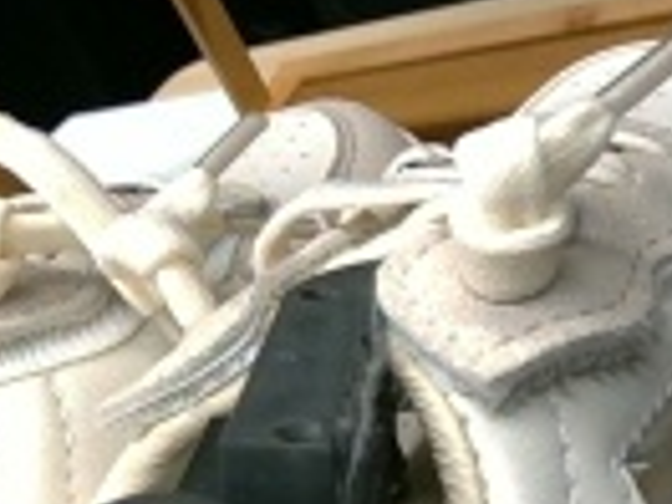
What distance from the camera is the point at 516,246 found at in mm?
90

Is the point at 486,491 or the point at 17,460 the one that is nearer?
the point at 486,491

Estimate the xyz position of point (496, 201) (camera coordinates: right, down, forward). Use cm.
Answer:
(1.4, -0.4, 9.1)

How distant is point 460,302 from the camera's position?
0.304ft

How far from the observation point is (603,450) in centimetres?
8.7

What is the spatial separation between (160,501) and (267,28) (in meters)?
1.772

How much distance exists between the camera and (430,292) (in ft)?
0.309

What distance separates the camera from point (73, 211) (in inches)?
5.91

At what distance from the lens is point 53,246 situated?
0.515 ft

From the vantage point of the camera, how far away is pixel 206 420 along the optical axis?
0.114m

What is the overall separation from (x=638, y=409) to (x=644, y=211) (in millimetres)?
26

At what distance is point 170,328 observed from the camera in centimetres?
14.7

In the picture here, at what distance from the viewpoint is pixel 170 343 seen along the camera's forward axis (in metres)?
0.147

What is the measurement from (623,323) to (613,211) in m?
0.020

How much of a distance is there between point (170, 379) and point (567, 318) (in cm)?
4.6

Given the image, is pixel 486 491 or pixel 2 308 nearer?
pixel 486 491

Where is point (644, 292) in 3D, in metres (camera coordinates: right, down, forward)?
(0.027, 0.004, 0.093)

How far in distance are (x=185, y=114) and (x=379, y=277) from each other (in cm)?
48.6

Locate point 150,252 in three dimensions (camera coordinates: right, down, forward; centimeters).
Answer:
(-2.2, 0.0, 14.0)

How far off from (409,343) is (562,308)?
0.013 meters
